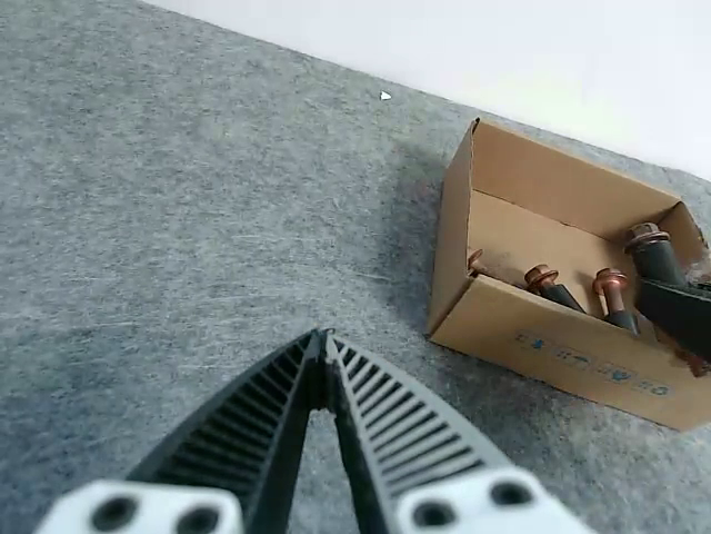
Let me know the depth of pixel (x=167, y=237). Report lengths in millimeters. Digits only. 246
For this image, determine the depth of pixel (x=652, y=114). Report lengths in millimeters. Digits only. 438
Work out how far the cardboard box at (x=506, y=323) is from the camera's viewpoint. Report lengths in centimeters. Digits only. 23.2
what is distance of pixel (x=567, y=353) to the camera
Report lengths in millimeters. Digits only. 239
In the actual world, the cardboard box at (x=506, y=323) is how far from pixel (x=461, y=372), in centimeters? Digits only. 3.5
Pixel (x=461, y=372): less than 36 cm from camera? Yes.
